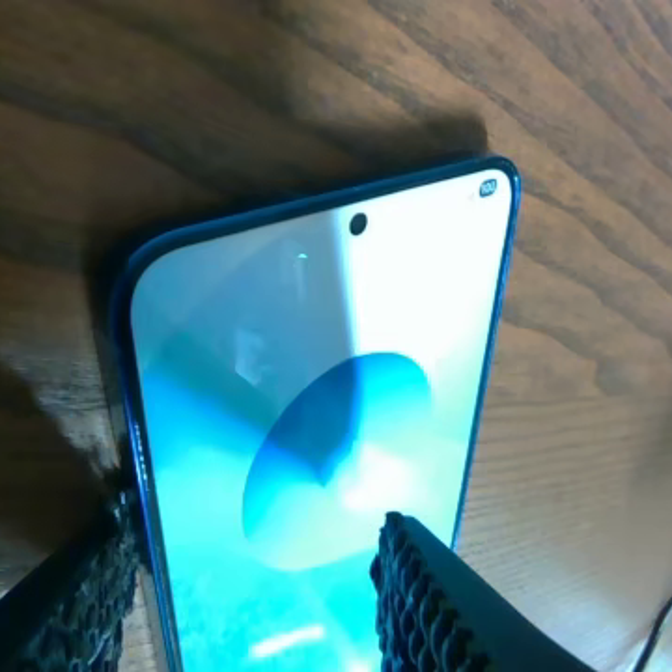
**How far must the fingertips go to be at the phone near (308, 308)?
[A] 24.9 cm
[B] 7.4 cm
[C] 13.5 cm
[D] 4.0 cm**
D

